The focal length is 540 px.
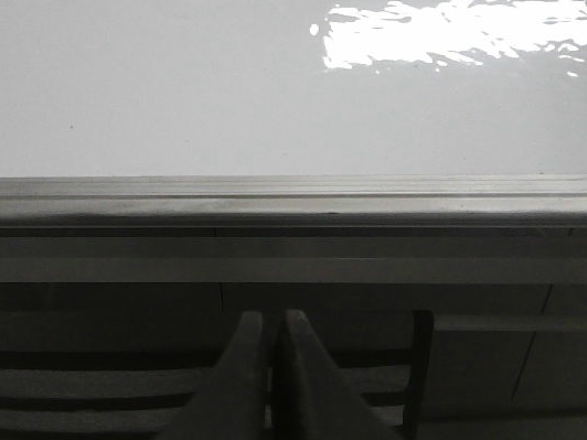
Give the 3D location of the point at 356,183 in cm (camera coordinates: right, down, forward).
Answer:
(2.8, -1.6, 24.0)

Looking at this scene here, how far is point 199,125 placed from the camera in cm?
24.9

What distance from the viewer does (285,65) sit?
0.252 m

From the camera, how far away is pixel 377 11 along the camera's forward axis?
25.2 centimetres

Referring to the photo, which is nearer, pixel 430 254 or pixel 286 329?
pixel 286 329

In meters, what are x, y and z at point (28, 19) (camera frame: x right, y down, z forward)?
(-0.132, -0.100, 0.264)

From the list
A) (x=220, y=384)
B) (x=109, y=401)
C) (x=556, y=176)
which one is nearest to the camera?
(x=220, y=384)

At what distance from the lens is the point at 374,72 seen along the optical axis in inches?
9.78

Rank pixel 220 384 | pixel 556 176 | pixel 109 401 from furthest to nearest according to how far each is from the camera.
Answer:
pixel 109 401, pixel 556 176, pixel 220 384

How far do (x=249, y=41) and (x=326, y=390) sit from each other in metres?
0.207

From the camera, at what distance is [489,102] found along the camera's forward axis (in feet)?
0.796

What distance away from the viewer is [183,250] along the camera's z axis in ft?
0.816

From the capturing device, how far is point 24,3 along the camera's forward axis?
0.266 metres

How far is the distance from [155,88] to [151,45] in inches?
0.89

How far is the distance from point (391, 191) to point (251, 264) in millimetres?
72

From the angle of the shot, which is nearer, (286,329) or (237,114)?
(286,329)

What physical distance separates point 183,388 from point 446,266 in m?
0.202

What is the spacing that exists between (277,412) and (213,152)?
16.2 cm

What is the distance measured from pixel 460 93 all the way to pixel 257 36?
97 mm

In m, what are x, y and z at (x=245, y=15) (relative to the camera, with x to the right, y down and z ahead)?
(-0.023, -0.098, 0.258)

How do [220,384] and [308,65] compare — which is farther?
[308,65]

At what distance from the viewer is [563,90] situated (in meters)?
0.241

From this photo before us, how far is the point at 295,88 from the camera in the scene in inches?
9.85
